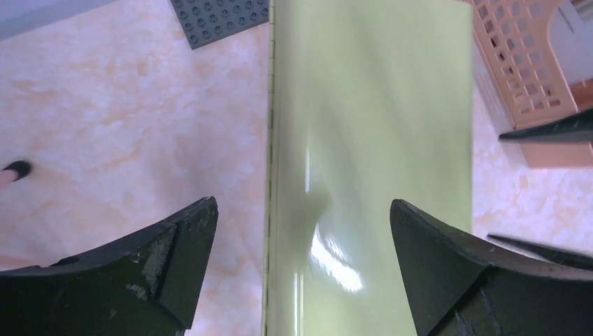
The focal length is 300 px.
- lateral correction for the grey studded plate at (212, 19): Left by 0.111 m
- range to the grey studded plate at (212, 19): 0.375 m
